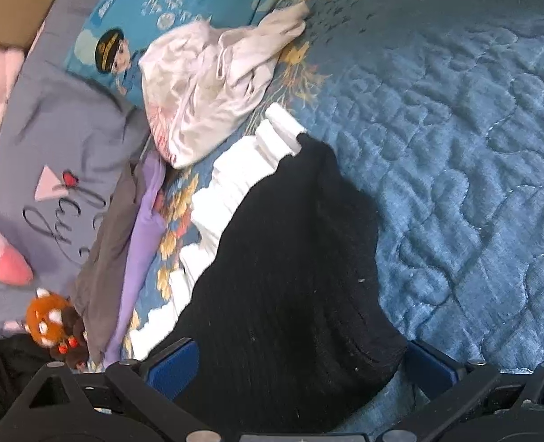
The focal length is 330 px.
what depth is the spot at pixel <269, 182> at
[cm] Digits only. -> 22.3
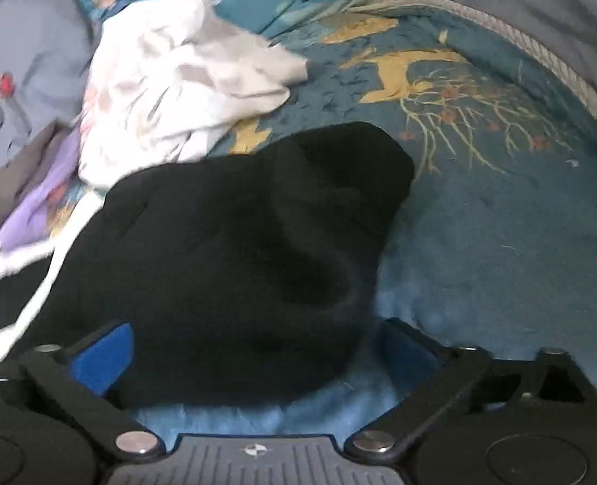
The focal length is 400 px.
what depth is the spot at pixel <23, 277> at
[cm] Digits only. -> 31.7
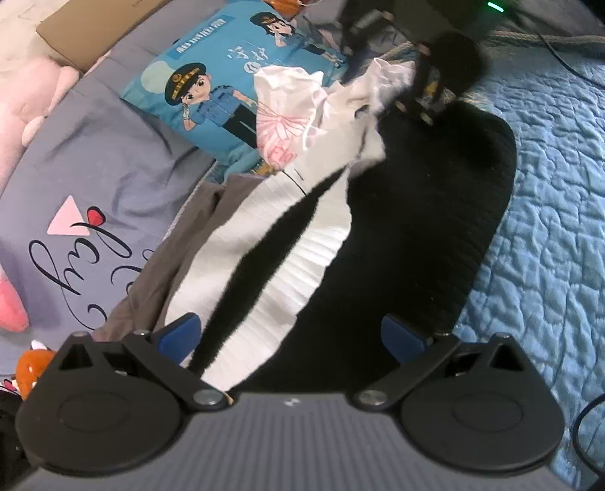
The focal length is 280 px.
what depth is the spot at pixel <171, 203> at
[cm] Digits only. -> 56.5
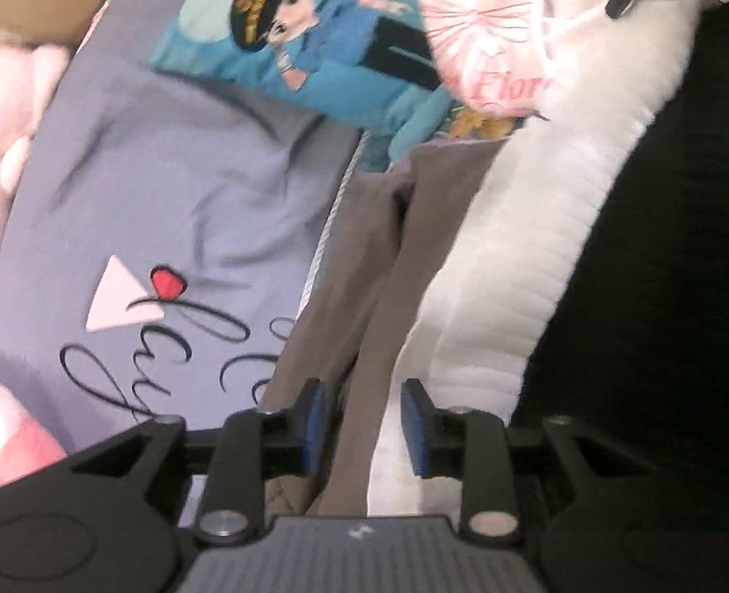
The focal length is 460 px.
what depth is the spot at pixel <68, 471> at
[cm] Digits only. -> 6.6
